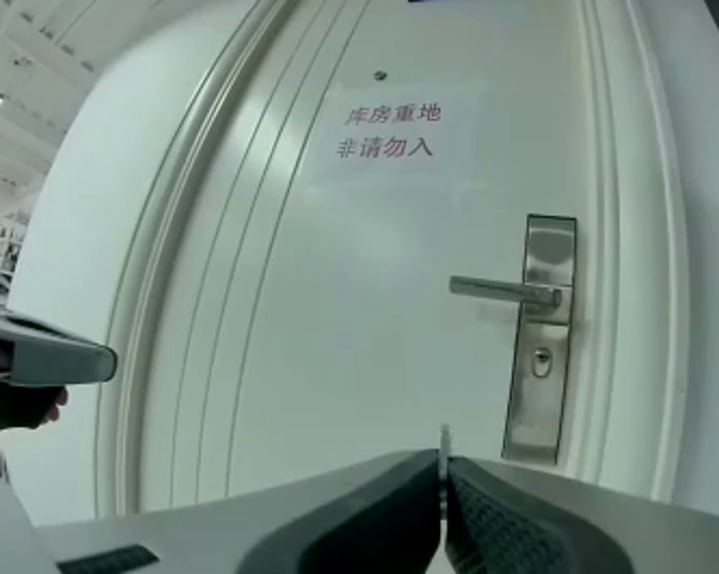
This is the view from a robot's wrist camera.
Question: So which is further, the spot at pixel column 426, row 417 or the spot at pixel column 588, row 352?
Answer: The spot at pixel column 426, row 417.

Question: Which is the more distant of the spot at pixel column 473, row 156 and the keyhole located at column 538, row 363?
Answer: The spot at pixel column 473, row 156.

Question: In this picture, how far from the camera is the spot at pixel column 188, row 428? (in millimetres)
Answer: 584 mm.

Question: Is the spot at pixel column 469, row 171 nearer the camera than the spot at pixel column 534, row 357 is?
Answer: Nope.

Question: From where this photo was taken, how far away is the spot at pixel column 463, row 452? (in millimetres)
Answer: 380 mm.

